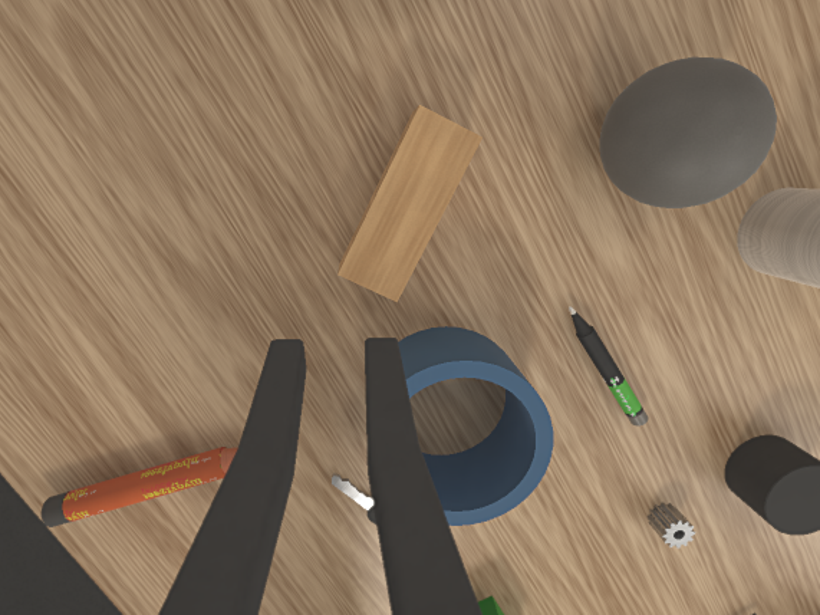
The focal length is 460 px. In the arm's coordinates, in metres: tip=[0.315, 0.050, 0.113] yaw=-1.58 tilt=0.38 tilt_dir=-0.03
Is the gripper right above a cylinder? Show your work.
Cylinder: at (777, 483)
Spot straight below the gripper: (345, 260)
Gap right in the picture ≈ 0.241 m
Gap up in the picture ≈ -0.132 m
Picture right, in the arm's axes = (cos(yaw), sin(yaw)) = (cos(-1.58), sin(-1.58)) = (-0.009, -1.000)
Picture up, in the arm's axes = (-sin(yaw), cos(yaw)) = (1.000, -0.009)
Move = gap right * picture right + gap up * picture up = 0.241 * (-0.009, -1.000) + (-0.132) * (1.000, -0.009) = (-0.134, -0.240) m
New position = tip + move = (0.315, 0.050) + (-0.134, -0.240) = (0.181, -0.190) m
Distance to move = sqrt((-0.134)^2 + (-0.240)^2) = 0.275 m
Lined up (within 0.02 m)? 0.275 >= 0.02, so no
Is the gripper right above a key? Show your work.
Key: at (355, 495)
Spot straight below the gripper: (345, 260)
Gap right in the picture ≈ 0.002 m
Gap up in the picture ≈ -0.156 m
Picture right, in the arm's axes = (cos(yaw), sin(yaw)) = (cos(-1.58), sin(-1.58)) = (-0.009, -1.000)
Picture up, in the arm's axes = (-sin(yaw), cos(yaw)) = (1.000, -0.009)
Move = gap right * picture right + gap up * picture up = 0.002 * (-0.009, -1.000) + (-0.156) * (1.000, -0.009) = (-0.156, -0.001) m
New position = tip + move = (0.315, 0.050) + (-0.156, -0.001) = (0.159, 0.049) m
Distance to move = sqrt((-0.156)^2 + (-0.001)^2) = 0.156 m
Lined up (within 0.02 m)? 0.156 >= 0.02, so no
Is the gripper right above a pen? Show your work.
Pen: at (609, 370)
Spot straight below the gripper: (345, 260)
Gap right in the picture ≈ 0.150 m
Gap up in the picture ≈ -0.071 m
Picture right, in the arm's axes = (cos(yaw), sin(yaw)) = (cos(-1.58), sin(-1.58)) = (-0.009, -1.000)
Picture up, in the arm's axes = (-sin(yaw), cos(yaw)) = (1.000, -0.009)
Move = gap right * picture right + gap up * picture up = 0.150 * (-0.009, -1.000) + (-0.071) * (1.000, -0.009) = (-0.072, -0.149) m
New position = tip + move = (0.315, 0.050) + (-0.072, -0.149) = (0.243, -0.099) m
Distance to move = sqrt((-0.072)^2 + (-0.149)^2) = 0.165 m
Lined up (within 0.02 m)? 0.165 >= 0.02, so no
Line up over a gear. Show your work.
Gear: at (671, 525)
Spot straight below the gripper: (345, 260)
Gap right in the picture ≈ 0.196 m
Gap up in the picture ≈ -0.171 m
Picture right, in the arm's axes = (cos(yaw), sin(yaw)) = (cos(-1.58), sin(-1.58)) = (-0.009, -1.000)
Picture up, in the arm's axes = (-sin(yaw), cos(yaw)) = (1.000, -0.009)
Move = gap right * picture right + gap up * picture up = 0.196 * (-0.009, -1.000) + (-0.171) * (1.000, -0.009) = (-0.173, -0.194) m
New position = tip + move = (0.315, 0.050) + (-0.173, -0.194) = (0.142, -0.144) m
Distance to move = sqrt((-0.173)^2 + (-0.194)^2) = 0.260 m
Lined up to begin with (within 0.02 m)? 0.260 >= 0.02, so no
